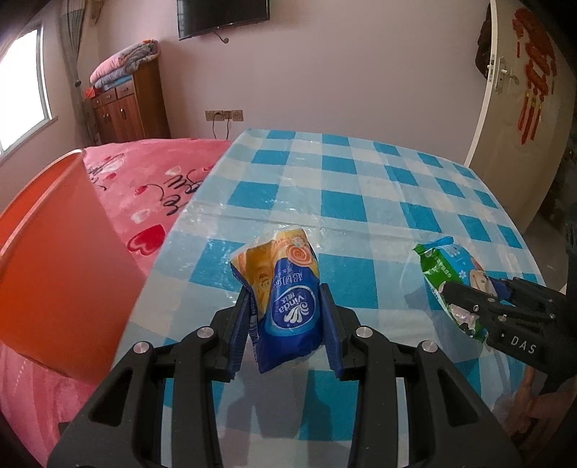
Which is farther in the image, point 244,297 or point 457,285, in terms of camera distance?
point 457,285

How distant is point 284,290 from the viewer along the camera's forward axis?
0.352 ft

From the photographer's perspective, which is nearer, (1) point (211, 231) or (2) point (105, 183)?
(1) point (211, 231)

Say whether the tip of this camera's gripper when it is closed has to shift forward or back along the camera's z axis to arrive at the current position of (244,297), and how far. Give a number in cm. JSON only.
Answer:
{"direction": "back", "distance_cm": 2.6}

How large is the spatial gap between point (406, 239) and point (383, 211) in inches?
2.02

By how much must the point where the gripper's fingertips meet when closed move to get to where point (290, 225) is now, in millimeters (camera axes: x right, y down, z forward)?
(6, -45, 110)

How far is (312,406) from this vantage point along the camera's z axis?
0.118 metres

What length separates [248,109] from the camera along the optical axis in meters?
1.420

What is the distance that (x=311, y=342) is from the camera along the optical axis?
96mm

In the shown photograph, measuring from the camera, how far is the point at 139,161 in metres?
0.612

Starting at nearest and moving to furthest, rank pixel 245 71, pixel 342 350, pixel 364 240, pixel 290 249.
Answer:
1. pixel 342 350
2. pixel 290 249
3. pixel 364 240
4. pixel 245 71

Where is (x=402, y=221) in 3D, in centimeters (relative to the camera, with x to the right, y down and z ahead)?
(14.8, -1.7, 25.3)

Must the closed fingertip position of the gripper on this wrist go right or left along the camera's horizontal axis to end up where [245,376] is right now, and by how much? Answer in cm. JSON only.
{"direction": "left", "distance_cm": 2.8}

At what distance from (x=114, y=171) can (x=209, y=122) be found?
1.205m

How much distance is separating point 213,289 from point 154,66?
2.077 meters

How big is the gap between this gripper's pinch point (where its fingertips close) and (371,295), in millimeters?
95

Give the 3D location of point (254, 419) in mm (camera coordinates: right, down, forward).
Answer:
(-21, 125, 110)

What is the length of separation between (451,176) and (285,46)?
4.255 ft

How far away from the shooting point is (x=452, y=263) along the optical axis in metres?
0.145

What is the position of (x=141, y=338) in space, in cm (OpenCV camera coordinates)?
(-11.9, 8.6, 14.0)

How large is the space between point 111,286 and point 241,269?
0.420 ft

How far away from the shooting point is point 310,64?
1.075m

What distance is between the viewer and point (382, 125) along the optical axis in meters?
1.215

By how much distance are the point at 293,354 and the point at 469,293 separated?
140 mm

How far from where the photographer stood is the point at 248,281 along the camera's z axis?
112 mm

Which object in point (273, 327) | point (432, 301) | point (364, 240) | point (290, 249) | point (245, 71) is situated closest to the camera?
point (273, 327)

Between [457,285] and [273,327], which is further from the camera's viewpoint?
[457,285]
